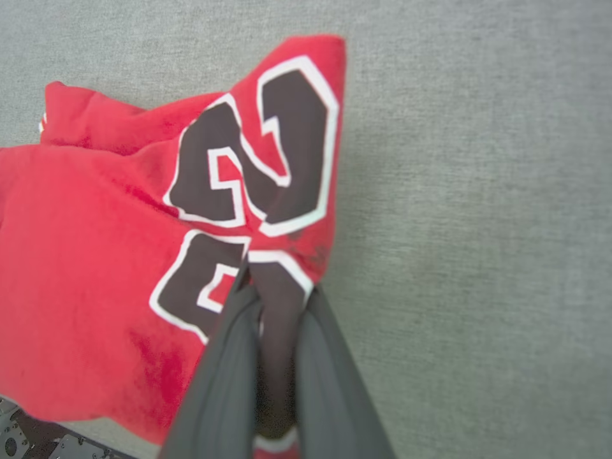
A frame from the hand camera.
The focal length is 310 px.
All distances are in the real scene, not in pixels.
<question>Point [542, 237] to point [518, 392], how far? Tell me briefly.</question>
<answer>6.2 centimeters</answer>
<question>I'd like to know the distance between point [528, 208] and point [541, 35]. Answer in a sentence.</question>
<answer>It's about 7.9 centimeters.</answer>
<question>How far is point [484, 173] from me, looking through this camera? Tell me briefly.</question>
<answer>Approximately 13.7 centimeters.</answer>
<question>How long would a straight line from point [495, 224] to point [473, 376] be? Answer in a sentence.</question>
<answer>It comes to 6.2 centimeters.</answer>
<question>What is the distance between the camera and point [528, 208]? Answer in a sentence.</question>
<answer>Point [528, 208] sits about 13.3 centimeters away.</answer>
